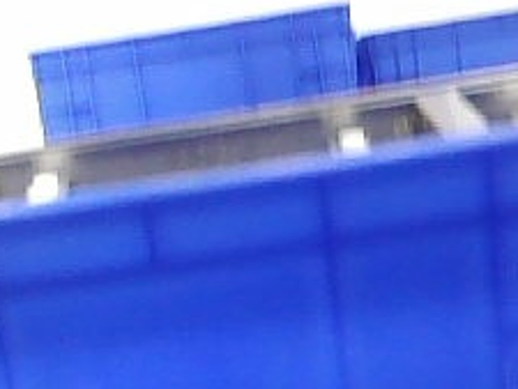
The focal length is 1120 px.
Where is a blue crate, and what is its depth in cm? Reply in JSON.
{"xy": [183, 74], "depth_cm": 135.7}
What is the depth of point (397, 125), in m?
1.031
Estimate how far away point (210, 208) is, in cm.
43.3
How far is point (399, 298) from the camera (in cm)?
44.4
